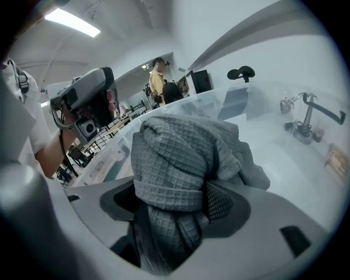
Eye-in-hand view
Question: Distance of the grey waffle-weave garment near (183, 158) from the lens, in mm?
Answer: Estimated at 66 mm.

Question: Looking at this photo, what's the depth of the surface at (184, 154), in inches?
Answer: Estimated at 2.6 in.

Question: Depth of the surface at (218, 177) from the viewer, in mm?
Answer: I'd estimate 71 mm.

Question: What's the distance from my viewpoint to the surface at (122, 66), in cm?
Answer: Somewhere near 190.4 cm.

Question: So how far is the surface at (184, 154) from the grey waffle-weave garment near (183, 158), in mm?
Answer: I'd say 3 mm.

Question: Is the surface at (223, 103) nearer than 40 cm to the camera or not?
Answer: Yes

